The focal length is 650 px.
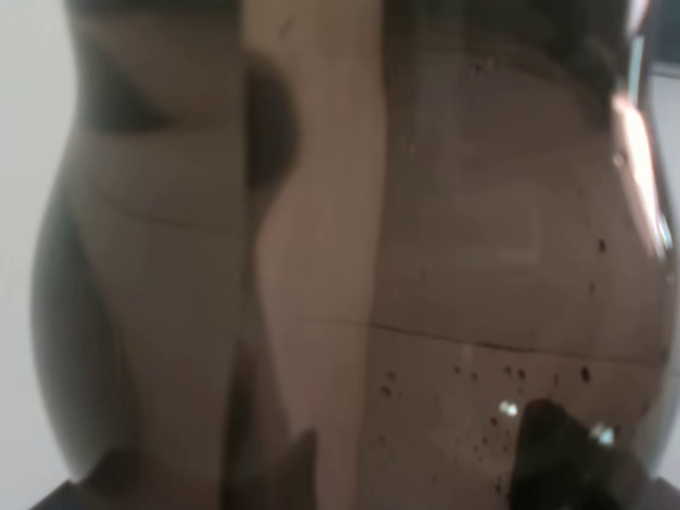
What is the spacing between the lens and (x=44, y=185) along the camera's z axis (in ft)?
0.694

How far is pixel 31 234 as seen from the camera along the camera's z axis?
0.688 feet
